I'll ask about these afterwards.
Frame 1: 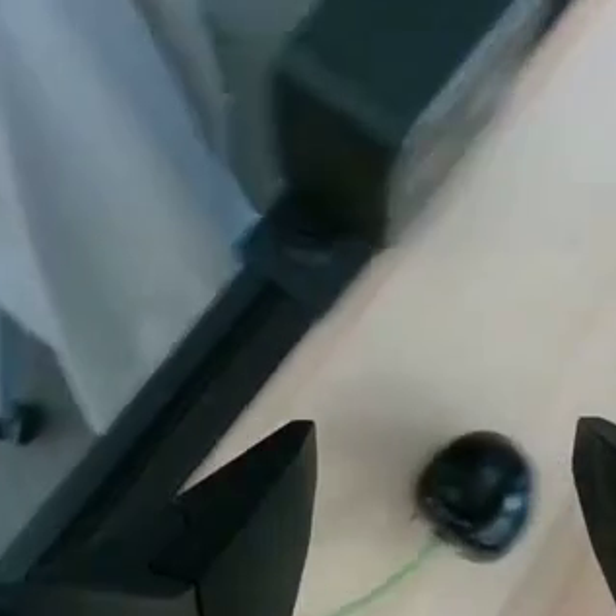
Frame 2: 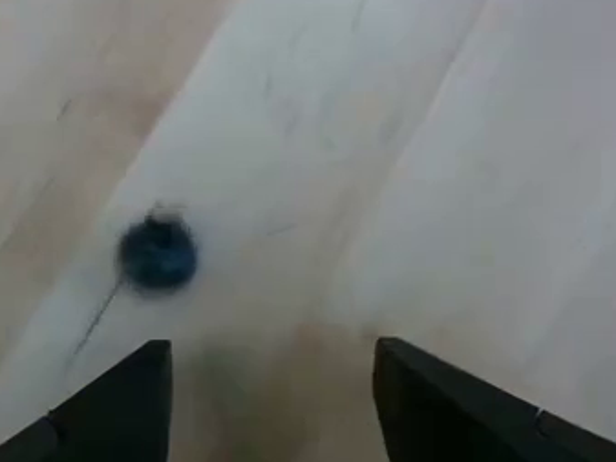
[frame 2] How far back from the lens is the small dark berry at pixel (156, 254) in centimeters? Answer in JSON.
{"answer_cm": 10.8}
